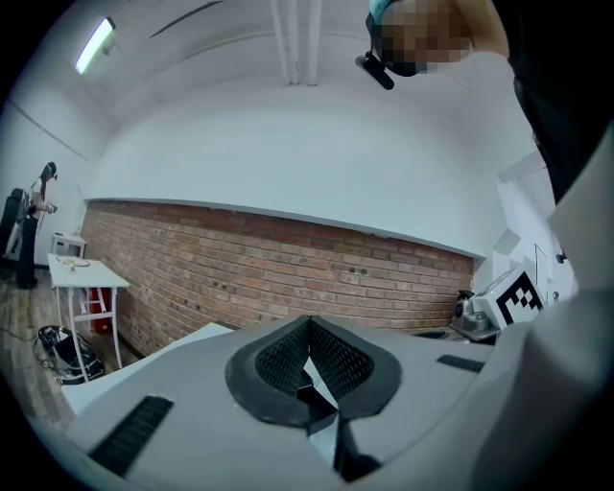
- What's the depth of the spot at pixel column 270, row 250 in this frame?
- Maybe 31.5 inches.
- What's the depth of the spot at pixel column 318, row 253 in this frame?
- Maybe 31.7 inches.
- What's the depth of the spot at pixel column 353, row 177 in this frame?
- Maybe 29.0 inches.
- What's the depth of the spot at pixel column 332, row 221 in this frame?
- Maybe 28.0 inches.
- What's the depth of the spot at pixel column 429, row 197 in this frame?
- Maybe 28.9 inches.
